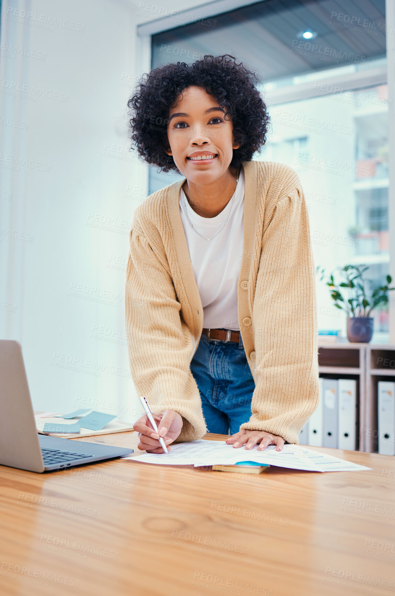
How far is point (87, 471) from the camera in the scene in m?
0.80

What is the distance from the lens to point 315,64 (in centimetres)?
327

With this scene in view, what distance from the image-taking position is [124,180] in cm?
357

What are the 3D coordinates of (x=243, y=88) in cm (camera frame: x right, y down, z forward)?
(13, -59, 140)

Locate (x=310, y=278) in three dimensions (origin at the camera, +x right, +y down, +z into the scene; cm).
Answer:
(27, -5, 117)

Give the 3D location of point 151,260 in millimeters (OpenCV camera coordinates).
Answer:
(-124, -99, 1326)

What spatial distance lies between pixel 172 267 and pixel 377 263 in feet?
6.86

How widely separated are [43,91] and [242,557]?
2968mm

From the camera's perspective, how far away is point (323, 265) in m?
3.22

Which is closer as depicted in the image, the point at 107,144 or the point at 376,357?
the point at 376,357

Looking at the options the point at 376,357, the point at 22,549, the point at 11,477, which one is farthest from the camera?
the point at 376,357

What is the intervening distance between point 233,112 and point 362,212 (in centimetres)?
201

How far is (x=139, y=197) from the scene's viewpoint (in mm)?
3688

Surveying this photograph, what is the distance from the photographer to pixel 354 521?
1.88 feet

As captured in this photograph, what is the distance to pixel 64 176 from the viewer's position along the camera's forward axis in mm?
3012

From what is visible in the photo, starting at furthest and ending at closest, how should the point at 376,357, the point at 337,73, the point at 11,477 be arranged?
the point at 337,73 → the point at 376,357 → the point at 11,477

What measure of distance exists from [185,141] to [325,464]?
0.86m

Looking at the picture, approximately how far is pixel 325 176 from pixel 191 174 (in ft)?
7.21

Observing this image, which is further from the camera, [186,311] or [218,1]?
[218,1]

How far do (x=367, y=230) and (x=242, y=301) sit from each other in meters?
2.09

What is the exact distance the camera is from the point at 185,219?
1403 mm

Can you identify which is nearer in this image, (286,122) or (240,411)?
(240,411)

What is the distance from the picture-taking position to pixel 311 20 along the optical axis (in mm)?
3195
